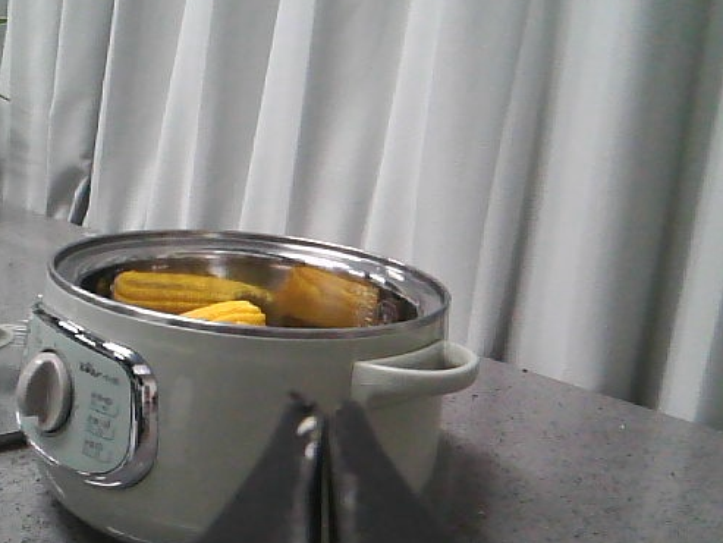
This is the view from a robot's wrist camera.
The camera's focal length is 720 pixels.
Do you think the spot at pixel (254, 286) or the spot at pixel (125, 316) is closer to the camera?
=> spot at pixel (125, 316)
Check whether the distance from the camera to the spot at pixel (216, 464) is below 20 centimeters. Reply YES or NO.
=> NO
Please tell me the depth of the spot at pixel (409, 339) as seen from the camera. Answer in cm. Roughly is fine. Leave out the unit.
=> 36
